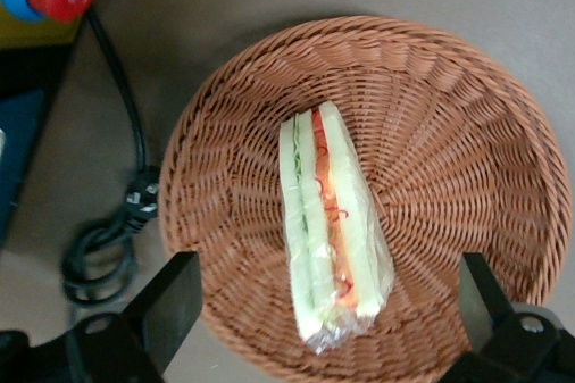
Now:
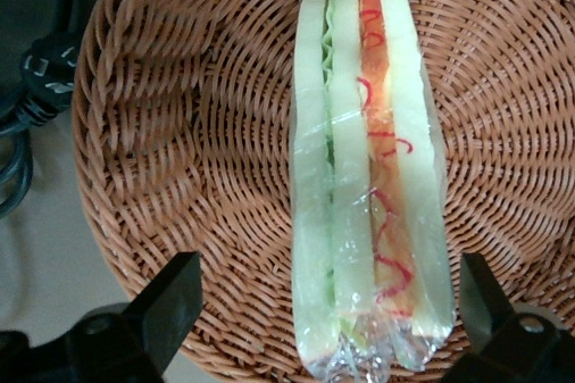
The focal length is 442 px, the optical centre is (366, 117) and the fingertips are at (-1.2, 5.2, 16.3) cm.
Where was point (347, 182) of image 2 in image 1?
[314, 240]
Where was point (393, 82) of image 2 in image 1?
[334, 177]
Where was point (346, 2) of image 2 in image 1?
[305, 128]
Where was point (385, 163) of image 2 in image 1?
[333, 225]
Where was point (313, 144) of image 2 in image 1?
[295, 221]
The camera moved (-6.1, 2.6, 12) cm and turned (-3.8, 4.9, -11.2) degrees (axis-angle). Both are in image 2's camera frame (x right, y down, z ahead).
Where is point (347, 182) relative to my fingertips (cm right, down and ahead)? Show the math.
Match in image 1: (314, 240)
Lens distortion: small
Without the rotation = (314, 240) rotated by (3.8, -4.9, 11.2) degrees = (256, 195)
Disparity in x = 256 - 347 = -91 px
Pixels from centre = 256 - 366 = -110 px
Depth = (focal length · move right - pixels from centre · move ahead) / disparity = (442 · (-6.1) - (-110) · 12) / (-91) = (-2696.2 - (-1320)) / (-91) = -1376.2 / (-91) = 15.1 cm
Right of the camera = (x - centre x) · depth / focal length = (347 - 366) · 15.1 / 442 = -0.6 cm
Down from the camera = (y - centre y) · depth / focal length = (182 - 117) · 15.1 / 442 = 2.2 cm
Offset = (right, down, depth) - fingertips = (-0.6, 2.2, 15.1) - (-1.2, 5.2, 16.3) = (0.6, -3.0, -1.2) cm
Would the fingertips close on that exact spot? no
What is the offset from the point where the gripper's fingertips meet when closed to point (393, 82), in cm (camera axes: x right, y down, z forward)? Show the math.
Match in image 1: (334, 177)
Lens distortion: small
Without the rotation = (334, 177) rotated by (3.8, -4.9, 11.2) degrees = (288, 137)
Disparity in x = 288 - 393 = -105 px
Pixels from centre = 288 - 366 = -78 px
Depth = (focal length · move right - pixels from centre · move ahead) / disparity = (442 · (-6.1) - (-78) · 12) / (-105) = (-2696.2 - (-936)) / (-105) = -1760.2 / (-105) = 16.8 cm
Right of the camera = (x - centre x) · depth / focal length = (393 - 366) · 16.8 / 442 = 1.0 cm
Down from the camera = (y - centre y) · depth / focal length = (82 - 117) · 16.8 / 442 = -1.3 cm
Offset = (right, down, depth) - fingertips = (1.0, -1.3, 16.8) - (-1.2, 5.2, 16.3) = (2.2, -6.5, 0.5) cm
Would the fingertips close on that exact spot? no
